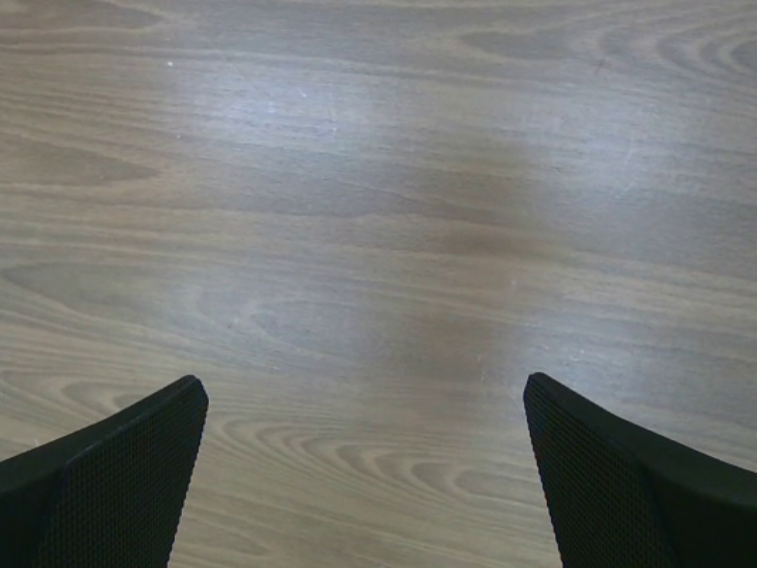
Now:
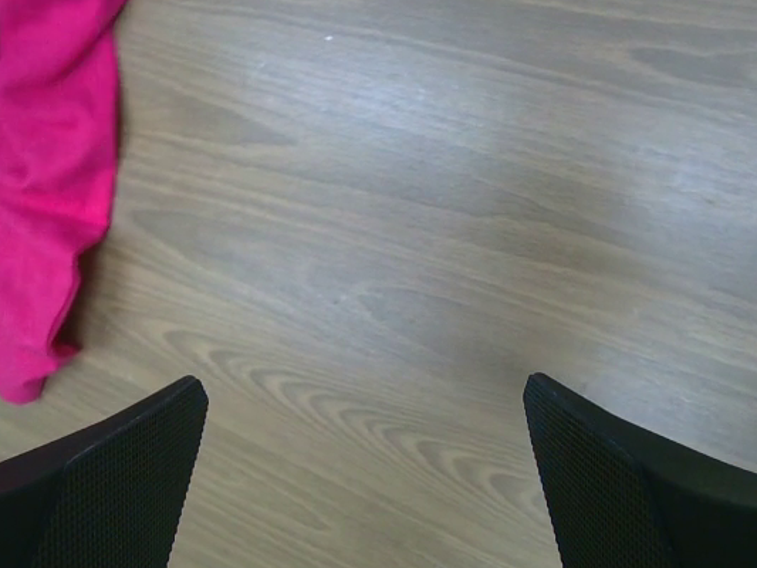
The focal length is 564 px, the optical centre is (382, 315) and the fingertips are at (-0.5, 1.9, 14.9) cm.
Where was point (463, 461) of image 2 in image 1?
[384, 458]
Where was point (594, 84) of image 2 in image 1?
[432, 73]
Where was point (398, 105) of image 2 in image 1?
[251, 121]
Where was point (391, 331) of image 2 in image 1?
[289, 345]
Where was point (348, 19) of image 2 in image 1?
[185, 41]
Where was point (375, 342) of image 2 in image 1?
[276, 359]
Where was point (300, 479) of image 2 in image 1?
[231, 508]
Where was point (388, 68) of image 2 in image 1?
[234, 86]
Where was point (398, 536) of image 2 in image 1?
[337, 544]
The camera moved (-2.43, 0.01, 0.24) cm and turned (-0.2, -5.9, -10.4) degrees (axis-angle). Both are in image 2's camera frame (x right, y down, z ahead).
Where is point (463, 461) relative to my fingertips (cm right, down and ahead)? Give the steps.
Match in image 1: (384, 458)
Lens distortion: small
Corrected for the turn = (384, 458) rotated by (0.2, 5.9, 10.4) degrees = (416, 460)
Shift in x = 416 - 463 = -47 px
Pixels from centre = 416 - 382 = 34 px
Depth = (focal length * move right - pixels from centre * move ahead) / shift = (564 * (-2.43) - 34 * 0.24) / (-47) = (-1370.52 - 8.16) / (-47) = -1378.68 / (-47) = 29.3 cm
Right of the camera = (x - centre x) * depth / focal length = (463 - 382) * 29.3 / 564 = 4.2 cm
Down from the camera = (y - centre y) * depth / focal length = (461 - 315) * 29.3 / 564 = 7.6 cm
From the fingertips = (right, down, depth) - fingertips = (4.2, 7.6, 29.3) - (-0.5, 1.9, 14.9) = (4.7, 5.7, 14.4) cm
Between the fingers? no
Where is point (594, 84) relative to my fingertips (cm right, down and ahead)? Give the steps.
Match in image 1: (432, 73)
Lens distortion: small
Corrected for the turn = (432, 73) rotated by (0.2, 5.9, 10.4) degrees = (535, 85)
Shift in x = 535 - 594 = -59 px
Pixels from centre = 535 - 382 = 153 px
Depth = (focal length * move right - pixels from centre * move ahead) / shift = (564 * (-2.43) - 153 * 0.24) / (-59) = (-1370.52 - 36.72) / (-59) = -1407.24 / (-59) = 23.9 cm
Right of the camera: about 9.1 cm
Down from the camera: about -9.9 cm
From the fingertips = (right, down, depth) - fingertips = (9.1, -9.9, 23.9) - (-0.5, 1.9, 14.9) = (9.6, -11.8, 9.0) cm
Between the fingers? no
